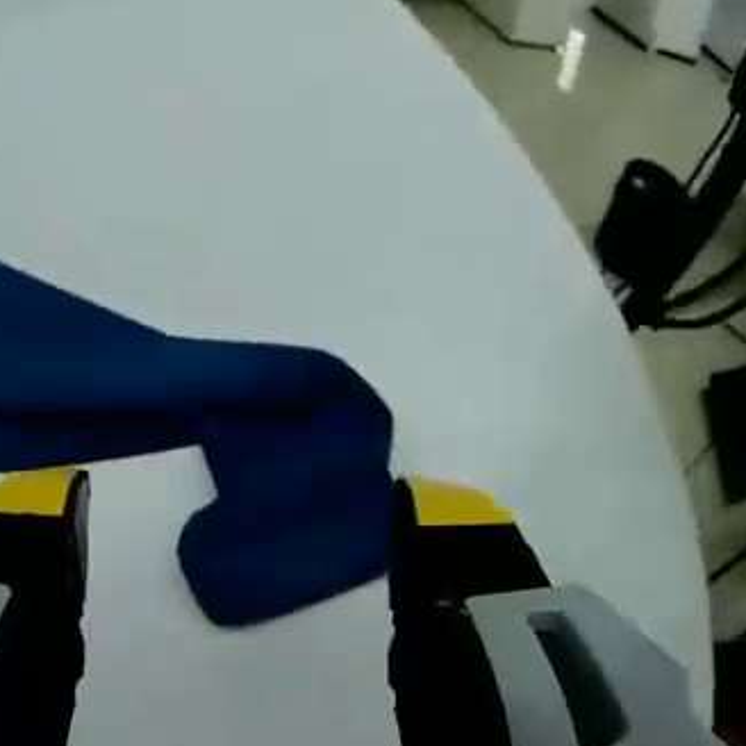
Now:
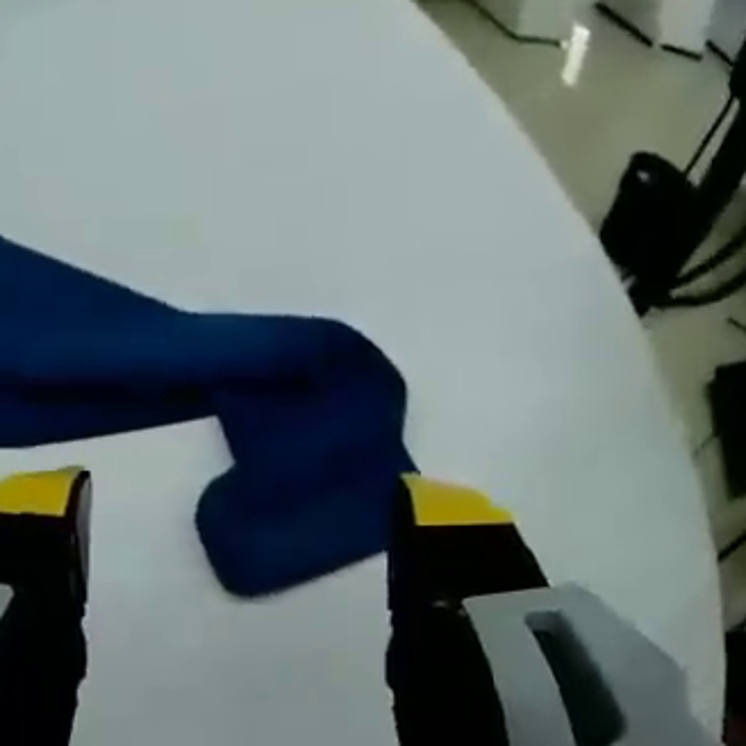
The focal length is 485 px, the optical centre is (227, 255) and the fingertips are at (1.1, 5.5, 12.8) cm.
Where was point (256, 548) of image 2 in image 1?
[240, 579]
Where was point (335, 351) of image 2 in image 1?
[319, 379]
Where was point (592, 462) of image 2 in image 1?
[582, 483]
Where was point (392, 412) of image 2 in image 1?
[377, 444]
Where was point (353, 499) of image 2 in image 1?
[339, 528]
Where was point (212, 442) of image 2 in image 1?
[195, 472]
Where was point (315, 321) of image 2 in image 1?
[299, 350]
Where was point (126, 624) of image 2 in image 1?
[116, 646]
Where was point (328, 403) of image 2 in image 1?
[312, 433]
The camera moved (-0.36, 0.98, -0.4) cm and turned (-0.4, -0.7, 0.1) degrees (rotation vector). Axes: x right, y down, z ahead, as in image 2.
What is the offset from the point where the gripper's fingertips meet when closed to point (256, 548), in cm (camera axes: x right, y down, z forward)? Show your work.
In image 1: (240, 579)
Lens distortion: too large to triangulate
Depth by eye: about 15.2 cm
Right of the camera: about 1.0 cm
Down from the camera: about 10.6 cm
Offset = (right, down, depth) - fingertips = (1.0, 10.6, 15.2) - (1.1, 5.5, 12.8) = (-0.1, 5.1, 2.4) cm
Between the fingers? no
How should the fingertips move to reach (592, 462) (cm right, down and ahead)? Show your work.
In image 1: (582, 483)
Lens distortion: too large to triangulate
Depth by eye: about 15.1 cm
Right of the camera: about 15.7 cm
Down from the camera: about 8.9 cm
Offset = (right, down, depth) - fingertips = (15.7, 8.9, 15.1) - (1.1, 5.5, 12.8) = (14.6, 3.4, 2.3) cm
Between the fingers? no
